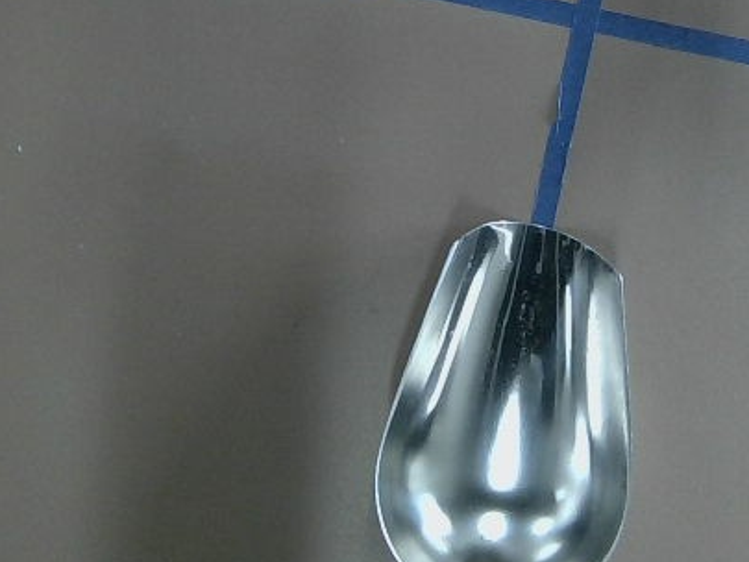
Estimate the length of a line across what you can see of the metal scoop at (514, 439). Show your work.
True span ≈ 9.8 cm
Endpoints: (383, 439), (627, 439)
Span in the image = 627 − 383 = 244 px
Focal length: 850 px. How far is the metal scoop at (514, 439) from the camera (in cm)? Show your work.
Depth = focal length × true span ÷ span in the image = 850 × 9.8 ÷ 244 = 34.1 cm
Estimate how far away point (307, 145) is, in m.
0.36
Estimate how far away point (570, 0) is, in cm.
36.0
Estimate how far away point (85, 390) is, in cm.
35.8
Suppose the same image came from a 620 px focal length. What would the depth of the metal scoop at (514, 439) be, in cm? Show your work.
Depth = focal length × true span ÷ span in the image = 620 × 9.8 ÷ 244 = 24.9 cm
